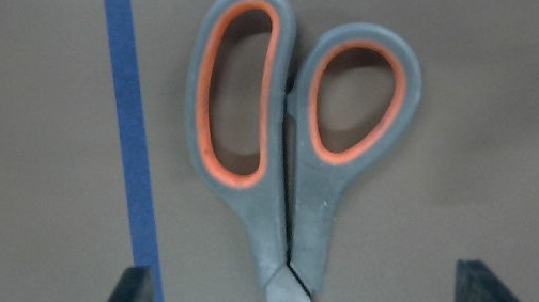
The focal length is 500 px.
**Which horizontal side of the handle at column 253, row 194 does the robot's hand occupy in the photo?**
right

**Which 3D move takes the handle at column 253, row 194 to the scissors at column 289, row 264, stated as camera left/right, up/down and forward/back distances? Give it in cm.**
1.2 cm to the right, 2.6 cm down, 0.6 cm forward

